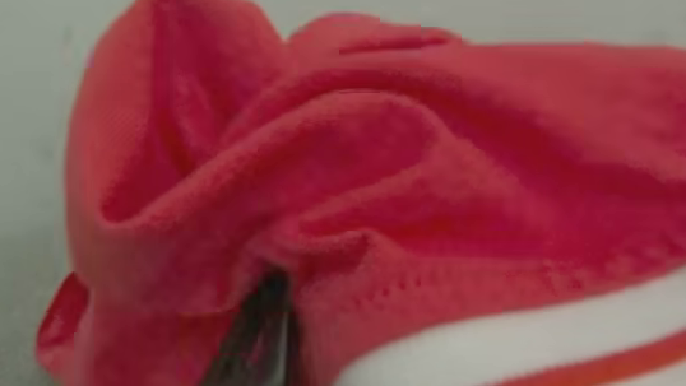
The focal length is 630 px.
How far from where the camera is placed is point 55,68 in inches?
17.58

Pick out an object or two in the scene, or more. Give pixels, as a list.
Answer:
- garment (441, 176)

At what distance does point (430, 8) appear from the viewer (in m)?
0.567

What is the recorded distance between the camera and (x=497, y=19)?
60.8 cm

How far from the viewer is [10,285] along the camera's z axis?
9.28 inches

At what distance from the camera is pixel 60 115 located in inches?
18.29
